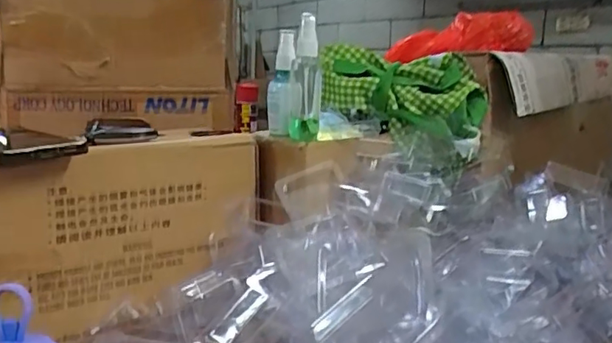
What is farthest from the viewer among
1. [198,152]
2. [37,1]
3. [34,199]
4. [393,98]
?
[37,1]

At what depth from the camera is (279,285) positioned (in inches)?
21.28

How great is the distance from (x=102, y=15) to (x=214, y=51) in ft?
0.543

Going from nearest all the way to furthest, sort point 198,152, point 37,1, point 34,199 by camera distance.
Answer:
1. point 34,199
2. point 198,152
3. point 37,1

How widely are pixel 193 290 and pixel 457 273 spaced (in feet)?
0.817

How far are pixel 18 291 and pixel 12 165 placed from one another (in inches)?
6.40

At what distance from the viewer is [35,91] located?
82.8cm

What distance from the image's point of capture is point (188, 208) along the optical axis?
0.620 m

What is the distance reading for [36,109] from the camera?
83.4cm

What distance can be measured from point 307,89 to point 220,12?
0.287 meters

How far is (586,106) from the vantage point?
0.898 m

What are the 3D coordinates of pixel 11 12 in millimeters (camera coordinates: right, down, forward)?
(-413, -222, 796)

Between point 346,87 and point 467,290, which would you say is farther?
point 346,87

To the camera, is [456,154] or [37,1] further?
[37,1]

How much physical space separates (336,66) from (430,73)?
0.404 feet

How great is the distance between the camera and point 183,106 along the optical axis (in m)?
0.849

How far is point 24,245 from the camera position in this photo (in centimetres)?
53.6

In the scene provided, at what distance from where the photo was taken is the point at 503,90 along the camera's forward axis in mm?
762

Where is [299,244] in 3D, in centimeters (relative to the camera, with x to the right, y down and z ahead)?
(-0.6, 7.1, 56.4)

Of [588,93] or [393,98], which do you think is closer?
[393,98]

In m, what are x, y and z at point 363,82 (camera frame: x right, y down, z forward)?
(0.071, -0.111, 0.721)

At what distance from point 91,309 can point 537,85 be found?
61.4 cm

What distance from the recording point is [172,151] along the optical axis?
0.602 metres
